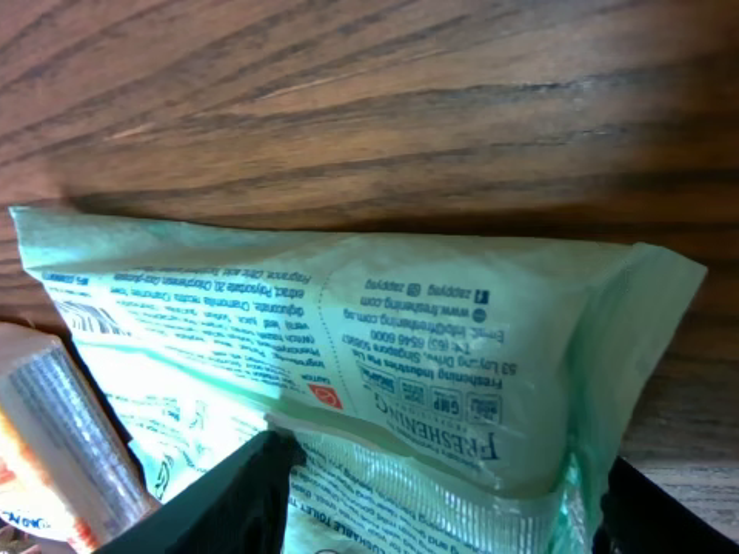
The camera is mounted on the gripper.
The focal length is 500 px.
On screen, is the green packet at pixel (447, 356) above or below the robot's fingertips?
above
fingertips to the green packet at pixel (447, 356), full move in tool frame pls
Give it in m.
0.003 m to the right, 0.032 m up and 0.014 m back
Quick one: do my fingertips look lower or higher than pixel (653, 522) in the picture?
higher
